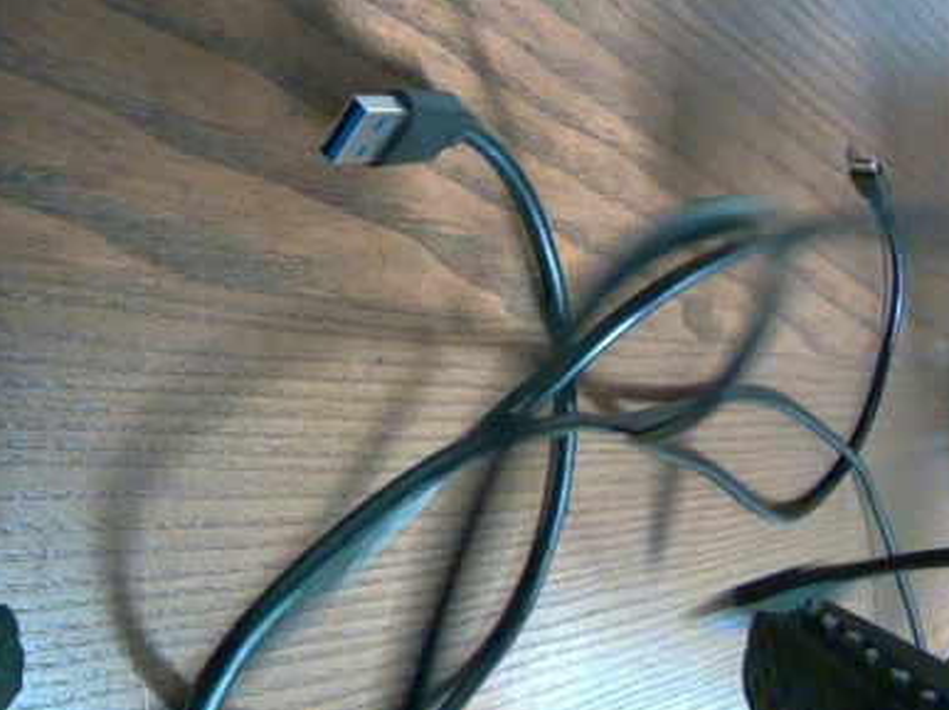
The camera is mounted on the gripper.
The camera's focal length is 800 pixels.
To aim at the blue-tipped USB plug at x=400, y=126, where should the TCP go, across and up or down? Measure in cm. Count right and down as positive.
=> 0, -5
